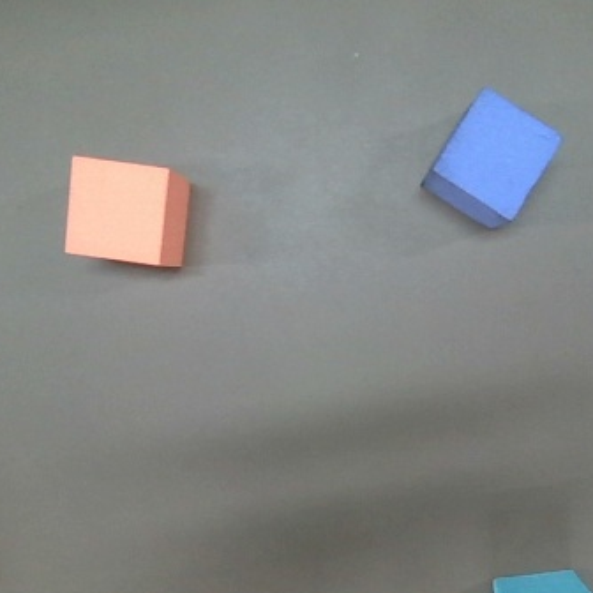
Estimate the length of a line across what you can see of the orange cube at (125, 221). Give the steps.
Real size ≈ 6.1 cm
Edges: (120, 262), (134, 163)
Size in pixels = sqrt((134 - 120)^2 + (262 - 163)^2) = 100 px
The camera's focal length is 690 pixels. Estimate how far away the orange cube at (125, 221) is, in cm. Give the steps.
Distance from the camera = focal length * real size / size in pixels = 690 * 6.1 / 100 = 42.1 cm
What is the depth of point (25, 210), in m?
0.48
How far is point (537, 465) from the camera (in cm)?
50.8
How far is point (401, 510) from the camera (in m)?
0.51
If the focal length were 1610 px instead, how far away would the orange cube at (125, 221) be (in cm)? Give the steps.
Distance from the camera = focal length * real size / size in pixels = 1610 * 6.1 / 100 = 98.2 cm
